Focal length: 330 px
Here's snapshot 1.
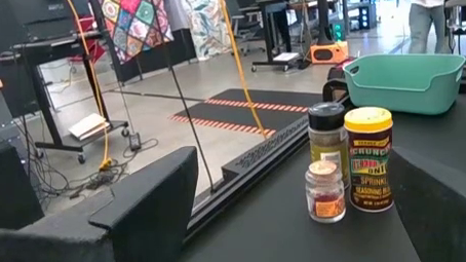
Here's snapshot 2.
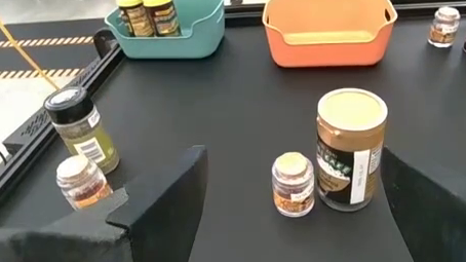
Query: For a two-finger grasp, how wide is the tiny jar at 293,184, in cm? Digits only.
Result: 4.1
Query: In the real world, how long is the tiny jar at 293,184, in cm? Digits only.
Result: 6.6
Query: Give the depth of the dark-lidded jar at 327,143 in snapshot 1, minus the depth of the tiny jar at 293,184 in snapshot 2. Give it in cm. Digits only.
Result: 8.5
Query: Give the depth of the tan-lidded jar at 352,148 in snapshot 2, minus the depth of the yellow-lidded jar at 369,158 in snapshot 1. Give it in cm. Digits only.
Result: -7.3
